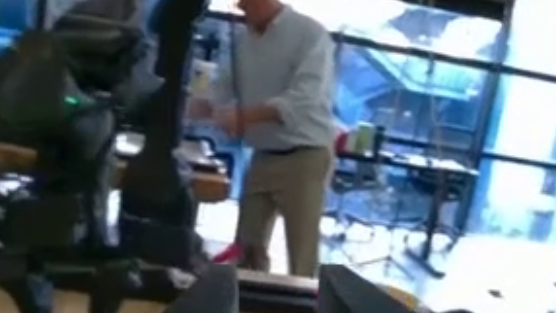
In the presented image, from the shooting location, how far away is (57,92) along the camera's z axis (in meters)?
0.390

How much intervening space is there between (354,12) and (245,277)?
4.044m

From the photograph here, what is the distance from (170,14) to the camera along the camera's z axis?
695 millimetres

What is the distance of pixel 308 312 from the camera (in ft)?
2.595

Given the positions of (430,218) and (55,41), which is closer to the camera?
(55,41)

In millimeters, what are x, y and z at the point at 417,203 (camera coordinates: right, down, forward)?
(988, 338, 4624)

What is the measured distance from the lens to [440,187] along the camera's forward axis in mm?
4606

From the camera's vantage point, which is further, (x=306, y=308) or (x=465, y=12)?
(x=465, y=12)

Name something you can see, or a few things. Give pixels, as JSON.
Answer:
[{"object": "person", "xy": [284, 107]}]

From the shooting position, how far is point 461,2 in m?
4.758

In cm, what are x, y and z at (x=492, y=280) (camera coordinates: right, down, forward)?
(145.7, 85.1, 439.1)

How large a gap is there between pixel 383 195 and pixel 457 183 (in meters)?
0.554

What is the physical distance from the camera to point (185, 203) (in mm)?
736

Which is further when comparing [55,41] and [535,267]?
[535,267]

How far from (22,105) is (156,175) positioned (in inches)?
13.34

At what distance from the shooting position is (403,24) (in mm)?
4712

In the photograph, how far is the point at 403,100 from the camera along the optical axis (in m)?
4.757

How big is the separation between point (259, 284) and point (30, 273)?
428mm
